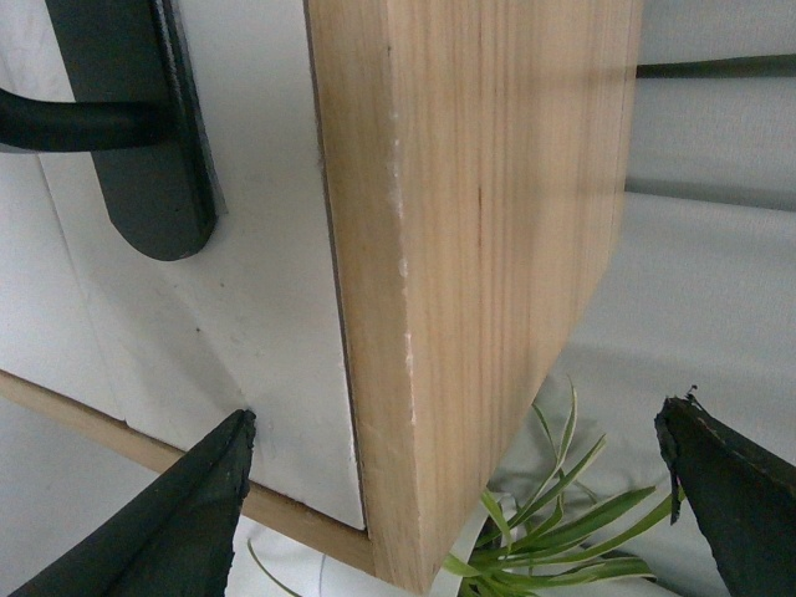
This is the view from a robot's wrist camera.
- gripper tip distance to the leafy plant seen at (547, 529): 40.6 cm
